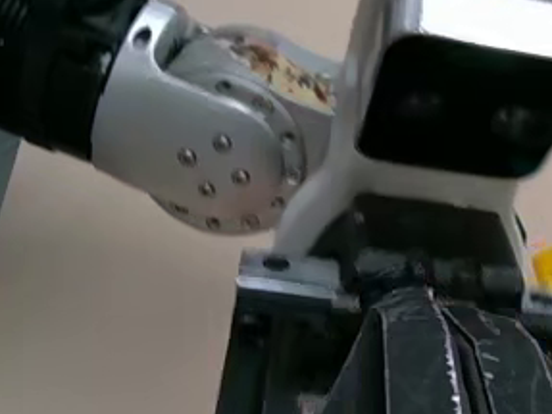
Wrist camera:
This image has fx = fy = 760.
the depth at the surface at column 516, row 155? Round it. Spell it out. six inches
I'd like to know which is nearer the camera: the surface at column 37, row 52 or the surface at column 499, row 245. the surface at column 499, row 245
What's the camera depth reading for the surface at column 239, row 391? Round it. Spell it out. five inches
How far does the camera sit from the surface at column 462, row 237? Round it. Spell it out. six inches
